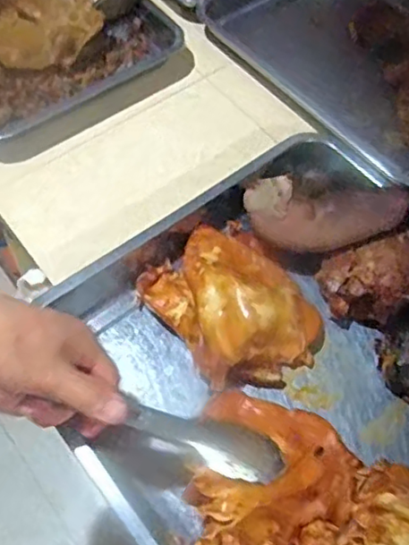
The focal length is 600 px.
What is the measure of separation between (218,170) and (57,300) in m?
0.247

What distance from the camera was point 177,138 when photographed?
69.2cm

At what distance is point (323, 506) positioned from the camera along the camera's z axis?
49.0cm

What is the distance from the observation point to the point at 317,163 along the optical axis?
0.668m

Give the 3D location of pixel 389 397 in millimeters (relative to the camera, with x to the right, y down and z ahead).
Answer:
(162, 109, 538)

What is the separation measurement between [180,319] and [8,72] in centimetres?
38.5

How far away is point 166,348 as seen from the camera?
56.5 centimetres

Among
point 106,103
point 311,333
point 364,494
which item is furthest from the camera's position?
point 106,103

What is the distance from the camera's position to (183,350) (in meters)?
0.564

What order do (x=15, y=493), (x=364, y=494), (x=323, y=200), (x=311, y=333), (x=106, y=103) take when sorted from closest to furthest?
(x=364, y=494), (x=311, y=333), (x=323, y=200), (x=106, y=103), (x=15, y=493)

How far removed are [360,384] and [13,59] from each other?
20.63 inches

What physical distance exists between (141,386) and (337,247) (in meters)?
0.222

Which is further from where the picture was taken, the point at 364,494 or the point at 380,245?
the point at 380,245

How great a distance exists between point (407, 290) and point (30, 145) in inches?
16.89

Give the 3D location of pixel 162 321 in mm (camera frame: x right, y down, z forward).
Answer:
(-39, 45, 556)

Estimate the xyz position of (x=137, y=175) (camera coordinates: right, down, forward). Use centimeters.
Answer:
(-7.4, -10.7, 66.1)

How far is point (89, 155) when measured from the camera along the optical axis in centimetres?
67.1

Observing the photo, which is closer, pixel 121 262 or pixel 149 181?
pixel 121 262

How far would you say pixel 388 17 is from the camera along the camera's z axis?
81.4cm

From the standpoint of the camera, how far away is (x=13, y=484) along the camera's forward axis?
1.399 m

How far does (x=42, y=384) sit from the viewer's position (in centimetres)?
40.1

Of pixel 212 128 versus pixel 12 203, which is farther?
pixel 212 128

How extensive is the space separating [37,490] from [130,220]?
0.988 meters
